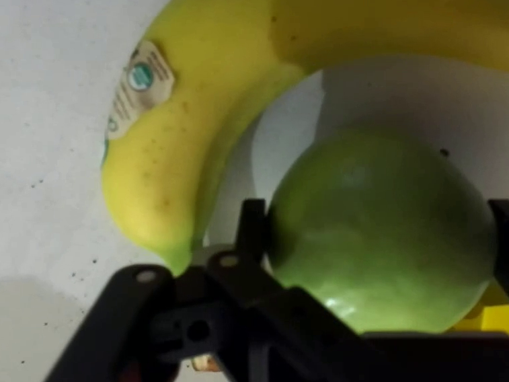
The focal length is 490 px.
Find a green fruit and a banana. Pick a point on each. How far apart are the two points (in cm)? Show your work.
Green fruit: at (380, 247), depth ~ 13.8 cm
Banana: at (251, 19), depth ~ 13.7 cm
Offset across the image ~ 7.3 cm
Depth offset = 13.8 - 13.7 = 0.1 cm
Total distance = sqrt(offset across the image**2 + depth offset**2) = sqrt(7.3**2 + 0.1**2) = 7.3 cm
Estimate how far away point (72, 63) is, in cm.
16.5
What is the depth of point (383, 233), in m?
0.14
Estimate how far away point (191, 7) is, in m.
0.14
